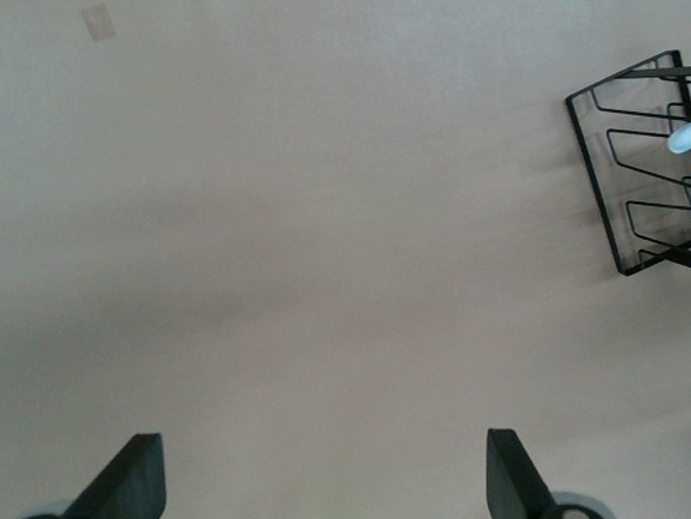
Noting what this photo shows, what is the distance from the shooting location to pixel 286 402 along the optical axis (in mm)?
653

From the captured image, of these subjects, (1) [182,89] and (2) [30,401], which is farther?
(2) [30,401]

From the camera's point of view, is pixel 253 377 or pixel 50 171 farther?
pixel 253 377

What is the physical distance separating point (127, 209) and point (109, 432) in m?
0.265

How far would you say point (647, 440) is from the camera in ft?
2.375

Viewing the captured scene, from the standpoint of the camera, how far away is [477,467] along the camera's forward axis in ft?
2.325

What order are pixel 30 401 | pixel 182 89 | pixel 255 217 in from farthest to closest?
pixel 30 401, pixel 255 217, pixel 182 89

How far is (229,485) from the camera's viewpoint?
680 millimetres

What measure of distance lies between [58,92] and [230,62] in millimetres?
167

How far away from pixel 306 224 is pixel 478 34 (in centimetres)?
26.7

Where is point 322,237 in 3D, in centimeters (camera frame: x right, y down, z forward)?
(-2.5, -2.4, 59.6)

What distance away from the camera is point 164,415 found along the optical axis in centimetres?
64.2

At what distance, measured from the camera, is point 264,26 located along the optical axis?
1.721ft

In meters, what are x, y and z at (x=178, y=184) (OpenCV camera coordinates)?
(-0.171, -0.078, 0.564)

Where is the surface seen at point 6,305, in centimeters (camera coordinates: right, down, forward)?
(-35.7, 4.8, 58.5)

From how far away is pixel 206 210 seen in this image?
0.575m

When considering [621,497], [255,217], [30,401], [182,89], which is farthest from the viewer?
[621,497]

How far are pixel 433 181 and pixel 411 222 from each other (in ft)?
0.167

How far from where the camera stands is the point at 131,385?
24.69 inches

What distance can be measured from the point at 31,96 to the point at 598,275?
0.640m

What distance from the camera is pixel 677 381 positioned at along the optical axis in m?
0.701

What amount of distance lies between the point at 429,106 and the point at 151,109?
0.922 feet

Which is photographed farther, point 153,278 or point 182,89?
point 153,278
